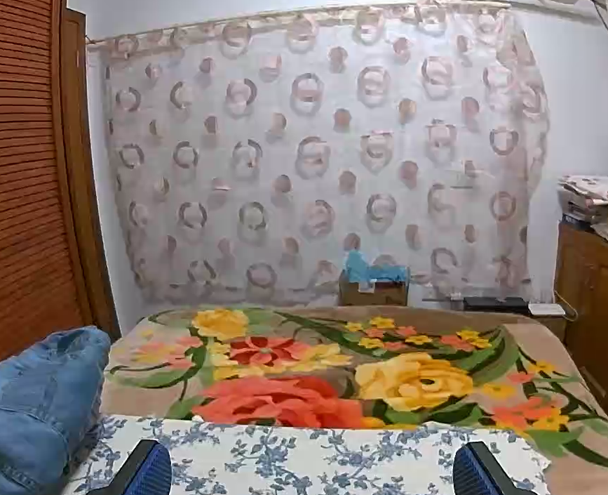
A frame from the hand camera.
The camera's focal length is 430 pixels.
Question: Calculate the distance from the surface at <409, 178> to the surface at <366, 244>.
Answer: 0.4 metres

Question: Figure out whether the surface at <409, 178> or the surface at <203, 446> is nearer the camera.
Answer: the surface at <203, 446>

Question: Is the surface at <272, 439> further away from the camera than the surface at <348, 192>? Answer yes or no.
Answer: no

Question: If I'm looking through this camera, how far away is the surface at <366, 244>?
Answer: 2.1 metres

